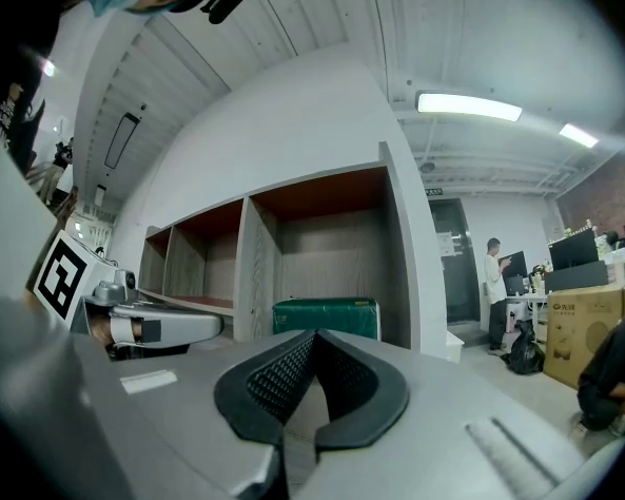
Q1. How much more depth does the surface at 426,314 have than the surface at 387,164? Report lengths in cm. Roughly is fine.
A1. 4 cm

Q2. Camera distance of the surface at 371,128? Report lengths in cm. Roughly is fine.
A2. 39 cm

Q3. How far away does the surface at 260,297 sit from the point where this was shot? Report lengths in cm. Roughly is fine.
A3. 29 cm

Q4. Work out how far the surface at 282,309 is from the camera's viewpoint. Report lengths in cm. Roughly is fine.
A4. 24 cm

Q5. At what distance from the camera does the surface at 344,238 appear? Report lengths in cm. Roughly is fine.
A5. 34 cm

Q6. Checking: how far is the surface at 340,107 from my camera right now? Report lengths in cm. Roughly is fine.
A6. 46 cm

